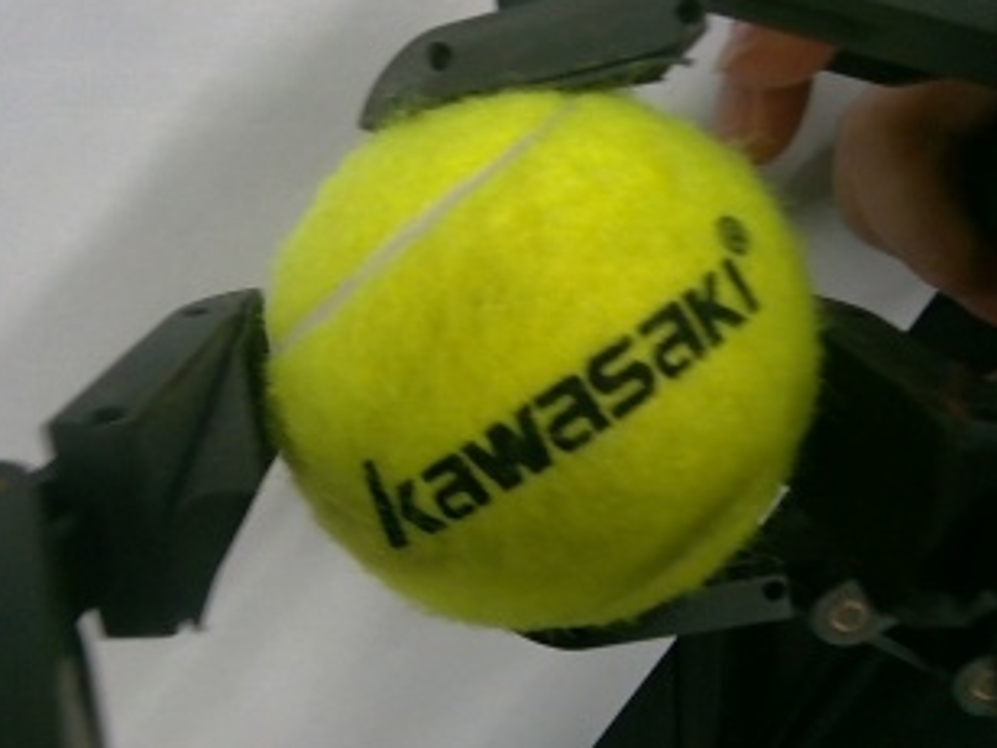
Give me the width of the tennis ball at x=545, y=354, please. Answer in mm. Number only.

68

